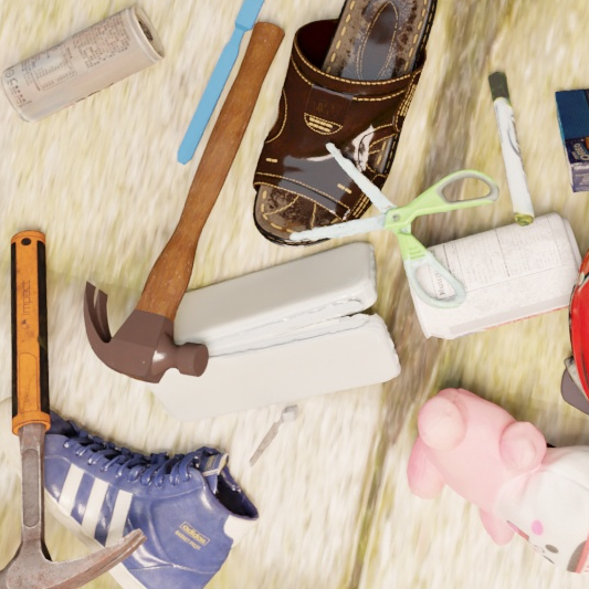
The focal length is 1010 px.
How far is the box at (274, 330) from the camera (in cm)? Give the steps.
Edges: (150, 387), (388, 330)
True span parallel to the image plane: about 20.6 cm
Apparent span = sqrt((388 - 150)^2 + (387 - 330)^2) = 245 px
Depth = focal length * true span / apparent span = 1010 * 20.6 / 245 = 84.9 cm
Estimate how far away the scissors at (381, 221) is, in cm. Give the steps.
Edges: (290, 234), (466, 291)
True span parallel to the image plane: about 14.6 cm
Apparent span = sqrt((466 - 290)^2 + (291 - 234)^2) = 185 px
Depth = focal length * true span / apparent span = 1010 * 14.6 / 185 = 79.7 cm
